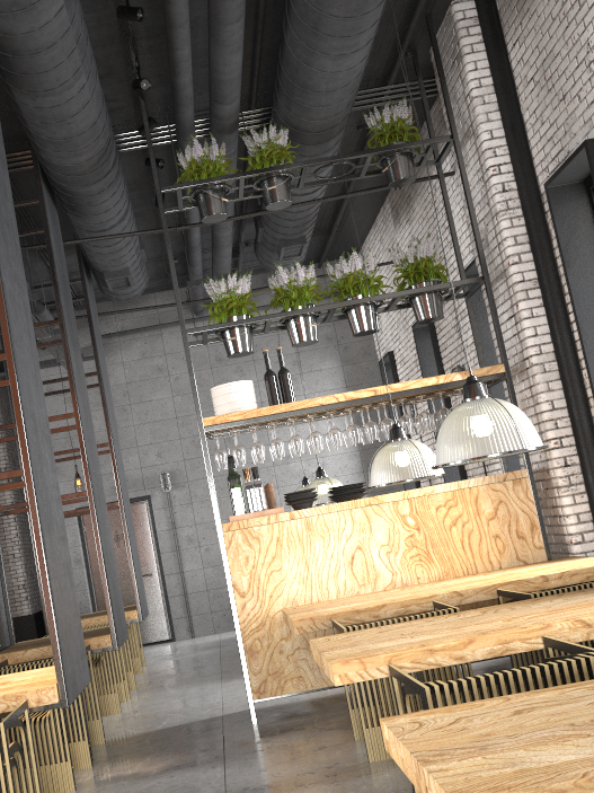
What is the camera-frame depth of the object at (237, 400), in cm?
768.5
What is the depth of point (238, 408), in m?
7.659
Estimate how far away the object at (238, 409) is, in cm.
767.7
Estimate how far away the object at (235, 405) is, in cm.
768.0
